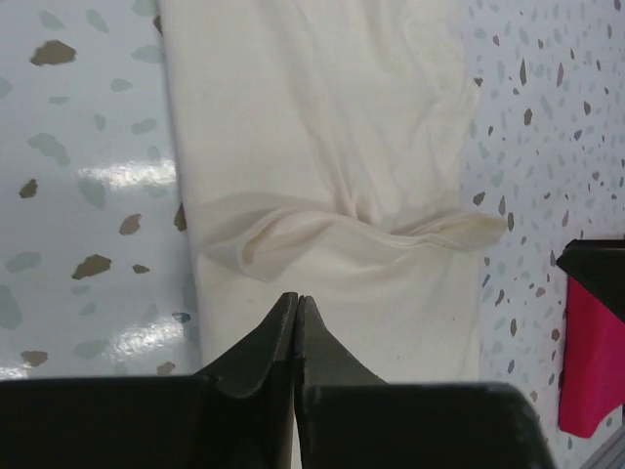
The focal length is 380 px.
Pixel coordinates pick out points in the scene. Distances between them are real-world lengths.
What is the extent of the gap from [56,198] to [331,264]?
6.47 inches

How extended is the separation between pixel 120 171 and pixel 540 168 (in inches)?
16.50

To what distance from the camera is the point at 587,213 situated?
19.29 inches

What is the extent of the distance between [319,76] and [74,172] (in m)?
0.16

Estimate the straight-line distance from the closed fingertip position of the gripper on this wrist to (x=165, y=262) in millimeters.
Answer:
109

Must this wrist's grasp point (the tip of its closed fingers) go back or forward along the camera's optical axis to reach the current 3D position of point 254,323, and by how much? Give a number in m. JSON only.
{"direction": "forward", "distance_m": 0.091}

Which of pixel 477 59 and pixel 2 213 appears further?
pixel 477 59

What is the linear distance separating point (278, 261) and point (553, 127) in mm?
375

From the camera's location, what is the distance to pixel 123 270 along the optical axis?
21.0 centimetres

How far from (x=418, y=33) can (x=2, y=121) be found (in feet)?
0.94

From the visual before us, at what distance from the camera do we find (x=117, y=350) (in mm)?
211

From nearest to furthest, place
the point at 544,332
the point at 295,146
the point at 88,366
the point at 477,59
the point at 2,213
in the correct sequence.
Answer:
the point at 2,213 → the point at 88,366 → the point at 295,146 → the point at 477,59 → the point at 544,332

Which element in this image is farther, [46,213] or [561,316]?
[561,316]

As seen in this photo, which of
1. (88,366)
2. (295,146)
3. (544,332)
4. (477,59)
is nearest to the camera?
(88,366)

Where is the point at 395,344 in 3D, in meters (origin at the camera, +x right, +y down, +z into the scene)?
(0.061, 0.086, 0.307)

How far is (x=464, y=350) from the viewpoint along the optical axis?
14.12 inches

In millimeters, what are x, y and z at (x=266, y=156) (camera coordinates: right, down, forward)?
(-34, -53, 248)

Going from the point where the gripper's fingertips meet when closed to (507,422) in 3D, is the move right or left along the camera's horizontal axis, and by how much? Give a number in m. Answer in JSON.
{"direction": "right", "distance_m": 0.024}

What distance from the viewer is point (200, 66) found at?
0.726 feet

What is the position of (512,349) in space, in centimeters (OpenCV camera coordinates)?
(21.7, 12.5, 42.4)

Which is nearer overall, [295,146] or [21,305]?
[21,305]

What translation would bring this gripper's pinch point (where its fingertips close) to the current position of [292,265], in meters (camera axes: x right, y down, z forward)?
(-0.009, -0.007, 0.099)

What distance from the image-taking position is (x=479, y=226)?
12.58 inches

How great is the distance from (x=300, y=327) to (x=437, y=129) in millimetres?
275

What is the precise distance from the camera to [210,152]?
0.23 m

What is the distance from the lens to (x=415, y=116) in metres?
0.32

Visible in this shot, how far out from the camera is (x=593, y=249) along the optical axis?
8.75 inches
